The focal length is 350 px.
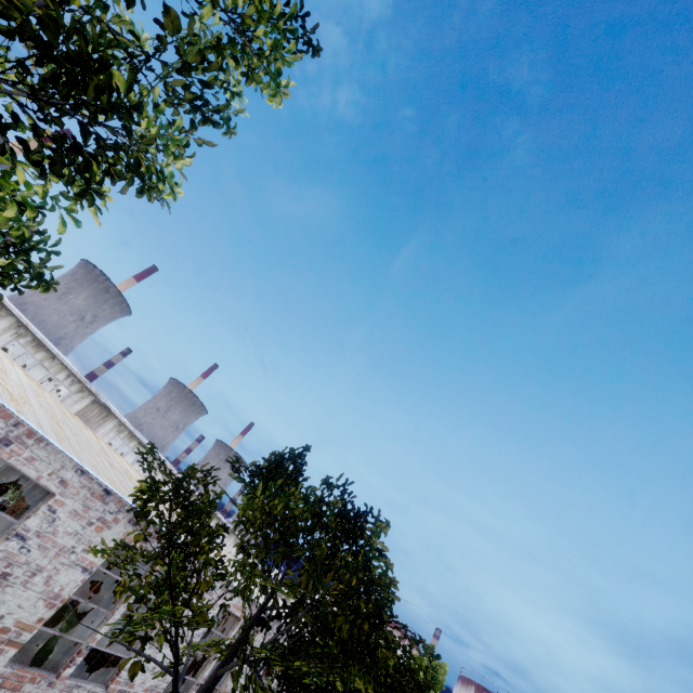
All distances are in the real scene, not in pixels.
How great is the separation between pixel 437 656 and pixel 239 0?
126ft

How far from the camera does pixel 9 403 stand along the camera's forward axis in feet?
24.2

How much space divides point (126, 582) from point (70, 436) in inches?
202

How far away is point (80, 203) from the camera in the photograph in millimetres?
4438

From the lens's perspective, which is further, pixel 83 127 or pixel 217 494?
pixel 217 494

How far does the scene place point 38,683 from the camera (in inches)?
345

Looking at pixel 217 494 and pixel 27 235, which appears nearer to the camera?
pixel 27 235

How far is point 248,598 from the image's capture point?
5.76 metres

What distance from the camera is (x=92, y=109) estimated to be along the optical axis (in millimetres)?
3133

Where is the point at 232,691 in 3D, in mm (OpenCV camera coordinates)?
(-1973, 5956, 5984)

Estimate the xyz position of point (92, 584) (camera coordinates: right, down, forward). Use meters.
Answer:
(-13.88, 12.99, 18.94)

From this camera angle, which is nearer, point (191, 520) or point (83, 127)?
point (83, 127)

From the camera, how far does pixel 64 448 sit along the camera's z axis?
324 inches

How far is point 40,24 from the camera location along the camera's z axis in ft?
9.58

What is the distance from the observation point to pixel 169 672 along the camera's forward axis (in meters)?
6.18

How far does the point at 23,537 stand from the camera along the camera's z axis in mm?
7891

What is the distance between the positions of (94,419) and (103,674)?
22.6 meters

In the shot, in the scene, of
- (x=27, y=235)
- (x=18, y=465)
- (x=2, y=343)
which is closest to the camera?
(x=27, y=235)

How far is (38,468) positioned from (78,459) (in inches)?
30.9

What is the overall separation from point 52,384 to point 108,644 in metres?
24.4

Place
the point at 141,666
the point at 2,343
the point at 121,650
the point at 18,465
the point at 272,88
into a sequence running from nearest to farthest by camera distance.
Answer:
the point at 272,88 → the point at 141,666 → the point at 18,465 → the point at 121,650 → the point at 2,343

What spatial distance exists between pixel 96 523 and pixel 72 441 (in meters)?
2.31

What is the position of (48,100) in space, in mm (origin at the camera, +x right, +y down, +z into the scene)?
(-2773, -2290, 3221)
